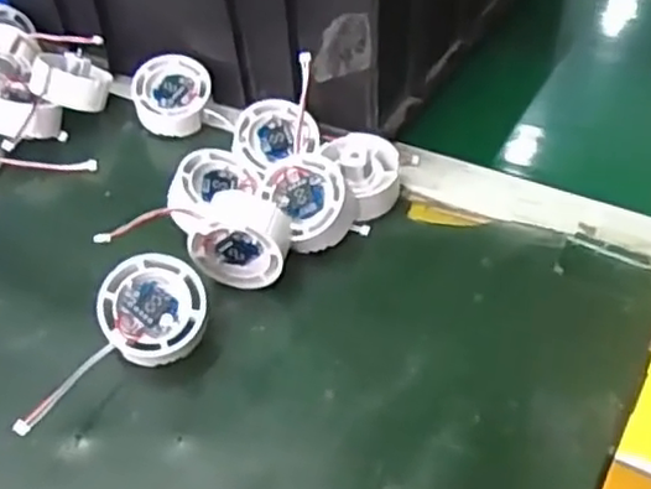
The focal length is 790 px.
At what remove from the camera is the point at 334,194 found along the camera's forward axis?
1.488ft

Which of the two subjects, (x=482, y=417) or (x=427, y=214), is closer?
(x=482, y=417)

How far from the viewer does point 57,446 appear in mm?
375

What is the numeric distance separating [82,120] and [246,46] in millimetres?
141

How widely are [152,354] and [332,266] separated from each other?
4.66 inches

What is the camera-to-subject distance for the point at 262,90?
21.72 inches

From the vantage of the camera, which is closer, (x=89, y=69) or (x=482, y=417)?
(x=482, y=417)

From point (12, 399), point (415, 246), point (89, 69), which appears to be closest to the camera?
point (12, 399)

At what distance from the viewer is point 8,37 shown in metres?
0.587

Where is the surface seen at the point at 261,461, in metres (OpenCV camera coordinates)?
(-0.030, 0.103, 0.373)

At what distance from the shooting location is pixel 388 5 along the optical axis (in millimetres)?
467

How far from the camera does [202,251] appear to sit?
1.446 ft

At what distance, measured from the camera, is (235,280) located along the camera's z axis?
454mm

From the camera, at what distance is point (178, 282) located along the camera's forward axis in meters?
0.424

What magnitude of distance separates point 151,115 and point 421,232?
0.208 metres

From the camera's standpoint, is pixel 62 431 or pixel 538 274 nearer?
pixel 62 431

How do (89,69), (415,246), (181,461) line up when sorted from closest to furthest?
(181,461), (415,246), (89,69)

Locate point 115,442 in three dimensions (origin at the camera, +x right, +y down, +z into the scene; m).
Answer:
(-0.102, 0.096, 0.381)

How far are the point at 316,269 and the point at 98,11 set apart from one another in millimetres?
272

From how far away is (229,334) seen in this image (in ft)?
1.432

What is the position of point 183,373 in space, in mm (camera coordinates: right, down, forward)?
(-75, 68, 415)

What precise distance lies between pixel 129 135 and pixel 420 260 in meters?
0.251

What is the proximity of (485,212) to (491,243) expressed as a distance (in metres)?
0.030
